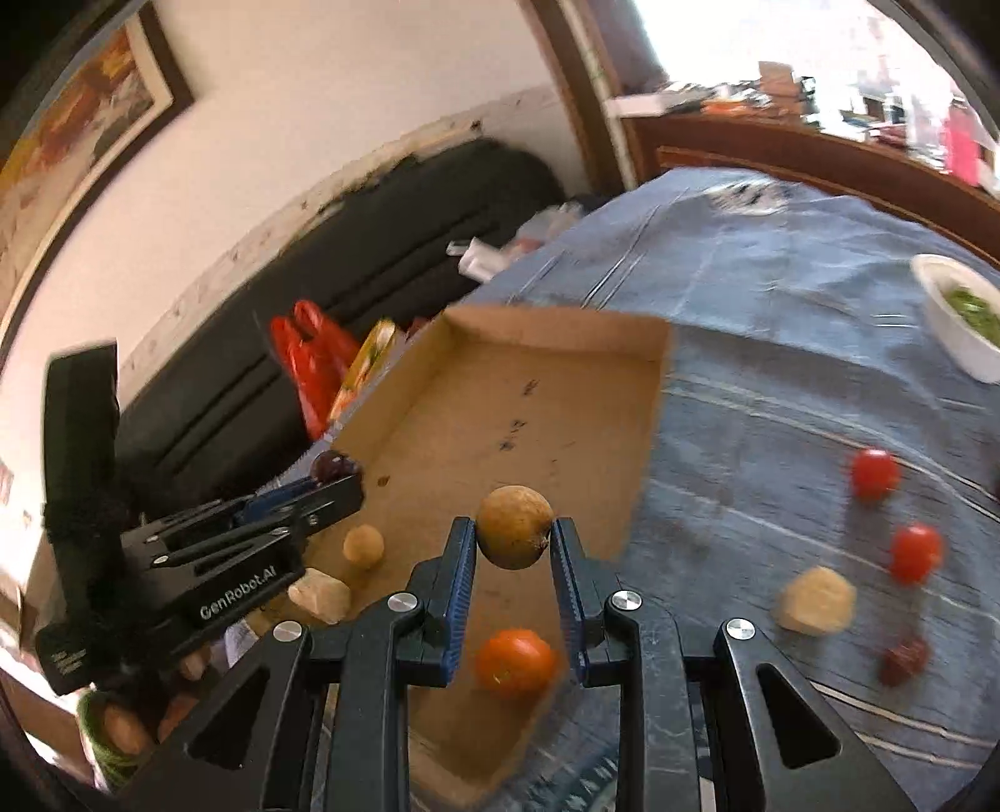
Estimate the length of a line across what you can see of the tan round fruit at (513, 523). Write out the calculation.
Actual size ≈ 2.7 cm
Edges: (503, 568), (522, 486)
Size in the image = √((522 − 503)² + (568 − 486)²) = 84 px
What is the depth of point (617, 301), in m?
0.327
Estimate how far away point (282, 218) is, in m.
0.970
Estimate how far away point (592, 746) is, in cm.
12.8
